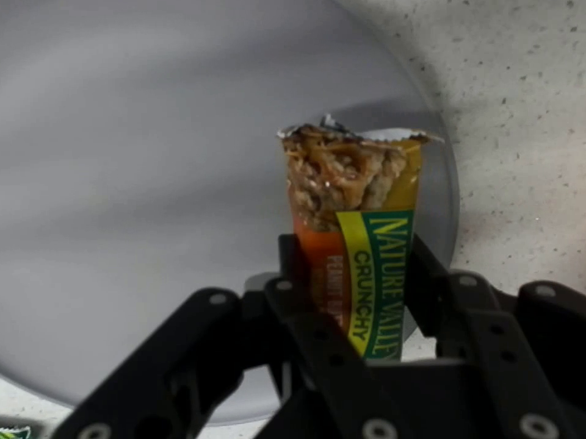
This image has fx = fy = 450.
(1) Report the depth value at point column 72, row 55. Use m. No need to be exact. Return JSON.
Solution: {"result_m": 0.17}
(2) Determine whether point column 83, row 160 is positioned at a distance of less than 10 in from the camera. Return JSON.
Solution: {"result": true}
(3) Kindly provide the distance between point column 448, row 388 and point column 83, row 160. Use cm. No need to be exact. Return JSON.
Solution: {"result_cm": 17}
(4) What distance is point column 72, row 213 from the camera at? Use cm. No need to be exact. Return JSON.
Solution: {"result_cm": 20}
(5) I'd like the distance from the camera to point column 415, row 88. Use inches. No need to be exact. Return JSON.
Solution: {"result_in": 7}
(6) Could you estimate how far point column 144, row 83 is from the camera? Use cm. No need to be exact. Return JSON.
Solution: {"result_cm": 17}
